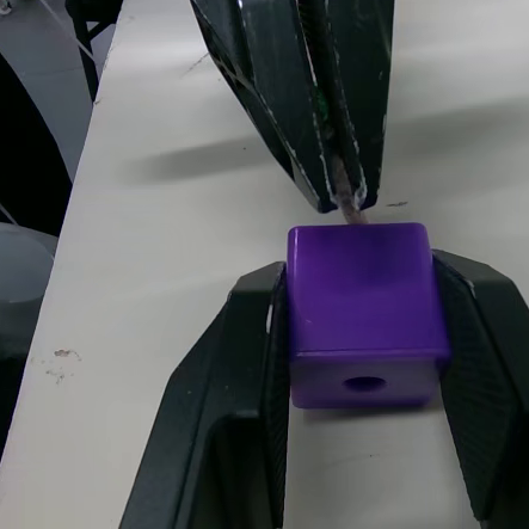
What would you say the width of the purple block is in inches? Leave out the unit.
1.0
